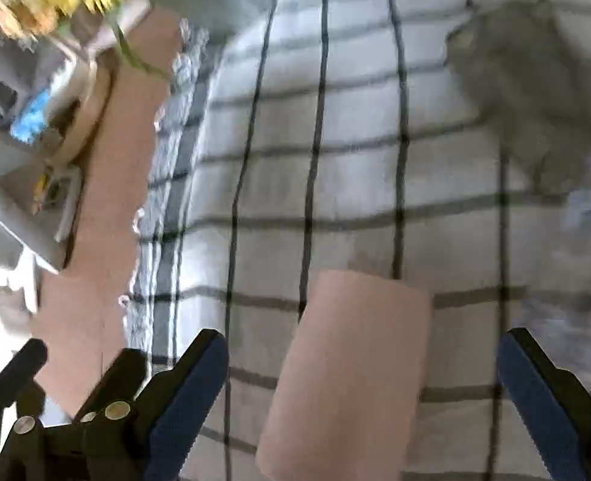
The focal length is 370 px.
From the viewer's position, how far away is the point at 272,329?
0.242 meters

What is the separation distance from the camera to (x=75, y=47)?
0.499 metres

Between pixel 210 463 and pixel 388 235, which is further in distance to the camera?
pixel 210 463

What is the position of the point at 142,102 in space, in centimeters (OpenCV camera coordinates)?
(-19.2, -16.2, 40.5)

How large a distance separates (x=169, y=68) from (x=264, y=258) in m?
0.285

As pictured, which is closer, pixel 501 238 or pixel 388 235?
pixel 501 238

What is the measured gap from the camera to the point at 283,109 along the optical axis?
0.276 metres

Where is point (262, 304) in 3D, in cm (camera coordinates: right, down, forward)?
(-2.3, 4.3, 25.0)

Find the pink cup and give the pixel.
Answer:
[350, 384]

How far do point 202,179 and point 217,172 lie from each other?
0.016 m

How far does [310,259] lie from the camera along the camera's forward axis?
0.237 m

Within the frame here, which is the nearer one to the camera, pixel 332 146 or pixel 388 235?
pixel 388 235

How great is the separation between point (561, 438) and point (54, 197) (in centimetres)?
60.6

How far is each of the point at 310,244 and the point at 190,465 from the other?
8.29 inches

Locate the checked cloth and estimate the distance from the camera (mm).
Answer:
(332, 130), 249 mm

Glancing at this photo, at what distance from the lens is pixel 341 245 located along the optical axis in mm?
228

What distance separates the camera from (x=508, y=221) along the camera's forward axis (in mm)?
180

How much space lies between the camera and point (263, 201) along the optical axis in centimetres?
26.5

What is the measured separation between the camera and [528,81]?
14.4 centimetres
